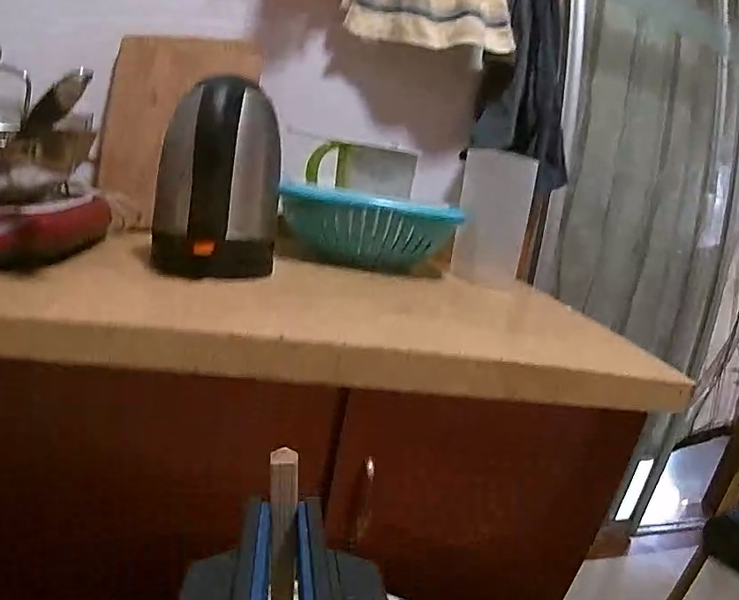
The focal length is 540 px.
the spot at x=217, y=341 distance from viewpoint	41.5cm.
the spot at x=59, y=371 distance from viewpoint	40.3cm.
the spot at x=154, y=287 distance from viewpoint	51.0cm.
the spot at x=528, y=369 distance from viewpoint	48.4cm.
